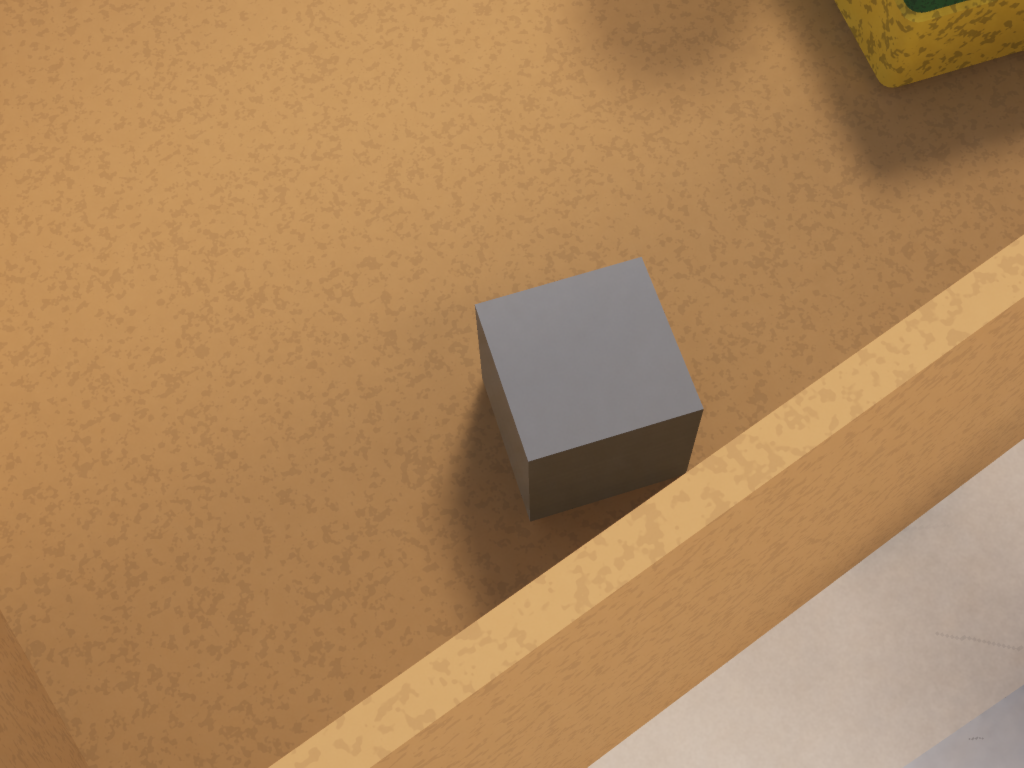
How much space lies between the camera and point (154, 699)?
0.246m

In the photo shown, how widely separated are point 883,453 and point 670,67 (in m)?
0.157

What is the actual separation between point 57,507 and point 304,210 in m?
0.082

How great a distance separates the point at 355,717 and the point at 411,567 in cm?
12.8

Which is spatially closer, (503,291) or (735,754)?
(735,754)

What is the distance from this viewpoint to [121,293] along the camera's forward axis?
0.283m

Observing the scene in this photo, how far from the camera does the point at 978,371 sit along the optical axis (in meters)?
0.167

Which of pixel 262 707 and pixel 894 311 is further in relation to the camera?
pixel 894 311

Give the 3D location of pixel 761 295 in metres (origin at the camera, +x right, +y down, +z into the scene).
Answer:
(0.053, -0.019, 0.279)

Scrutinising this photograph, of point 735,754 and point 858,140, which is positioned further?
point 858,140

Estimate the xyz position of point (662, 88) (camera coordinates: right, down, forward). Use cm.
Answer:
(3.4, -6.7, 30.2)

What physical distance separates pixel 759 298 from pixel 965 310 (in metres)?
0.134

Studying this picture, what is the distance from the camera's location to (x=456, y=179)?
0.293 meters

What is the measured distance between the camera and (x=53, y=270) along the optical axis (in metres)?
0.285

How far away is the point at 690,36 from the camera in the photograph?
12.12 inches

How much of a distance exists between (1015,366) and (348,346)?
140 mm

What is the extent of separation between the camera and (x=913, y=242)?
0.284m

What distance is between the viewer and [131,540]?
0.260 meters

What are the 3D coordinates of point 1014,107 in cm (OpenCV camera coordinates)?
(11.3, -6.2, 29.7)

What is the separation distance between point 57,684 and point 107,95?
0.444 ft

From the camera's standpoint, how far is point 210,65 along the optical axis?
30.7cm
